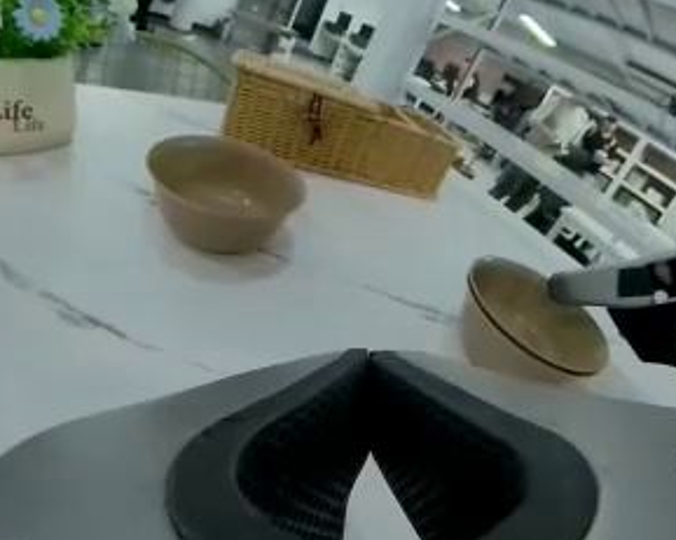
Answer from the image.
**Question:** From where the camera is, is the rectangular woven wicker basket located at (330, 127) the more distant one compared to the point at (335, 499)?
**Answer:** yes

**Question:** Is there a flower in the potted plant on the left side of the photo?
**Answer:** Yes, a light blue flower is visible.

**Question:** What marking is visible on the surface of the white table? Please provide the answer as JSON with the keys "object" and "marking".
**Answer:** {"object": "white table", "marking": "dark, marble-like veins"}

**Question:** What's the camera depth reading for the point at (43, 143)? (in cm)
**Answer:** 23.2 centimeters

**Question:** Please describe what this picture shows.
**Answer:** A dark gripper is positioned at the edge of a white table holding brown bowls, a woven basket and a potted plant, with a large indoor space in the background.

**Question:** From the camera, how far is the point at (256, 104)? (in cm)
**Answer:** 34.0 centimeters

